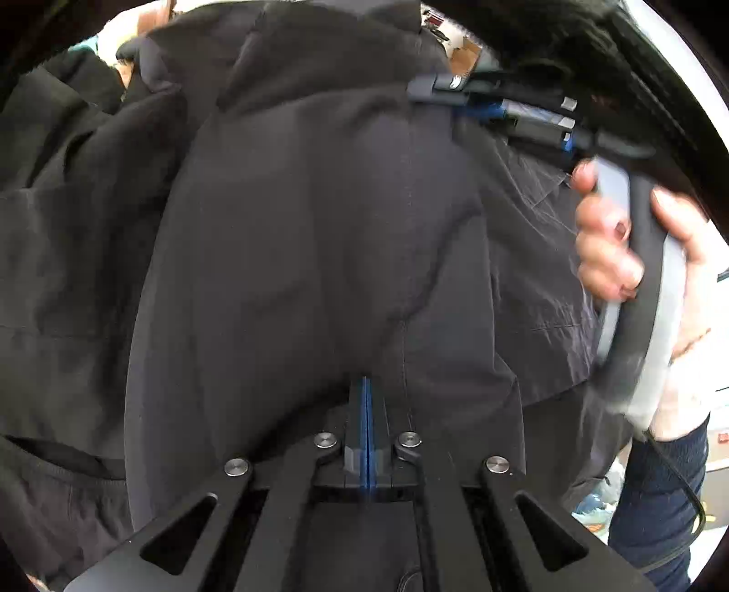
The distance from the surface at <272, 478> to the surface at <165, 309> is eighty-nine millimetres.
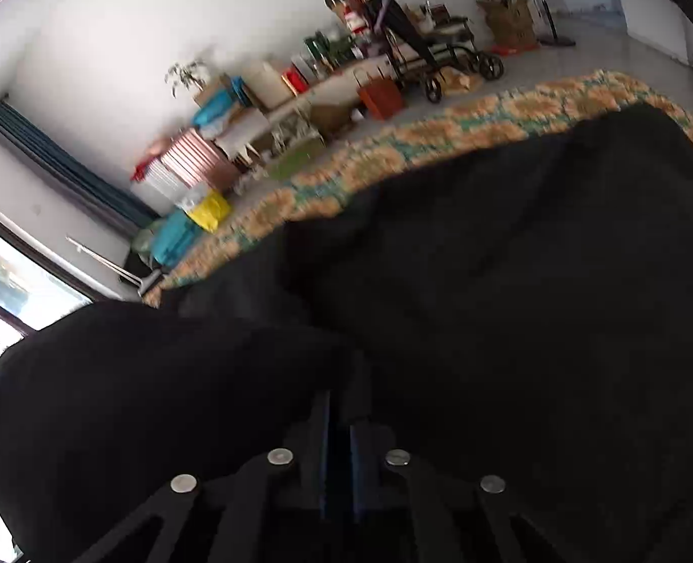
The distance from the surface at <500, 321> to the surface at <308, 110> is two thousand one hundred twenty-six millimetres.
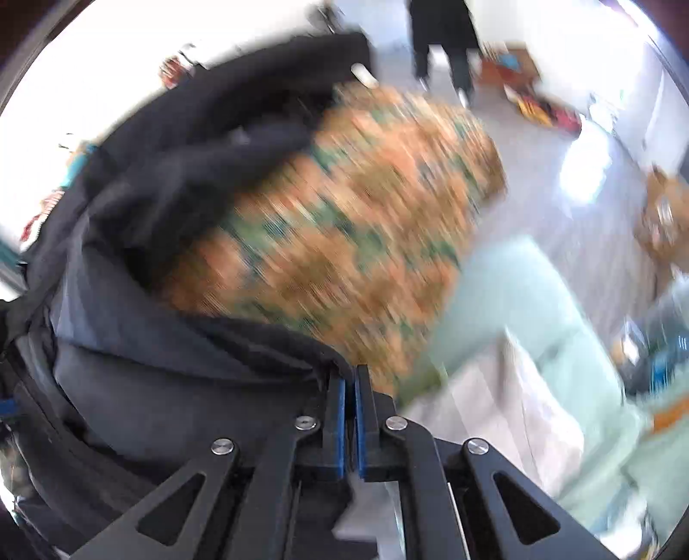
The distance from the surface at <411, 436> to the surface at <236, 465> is forty-nine millimetres.
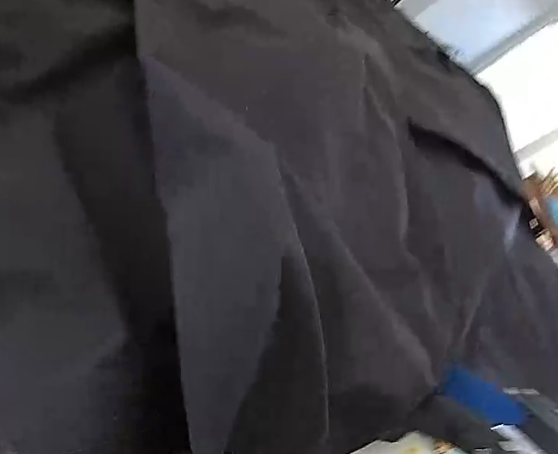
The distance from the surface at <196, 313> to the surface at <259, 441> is thirty-eight millimetres.
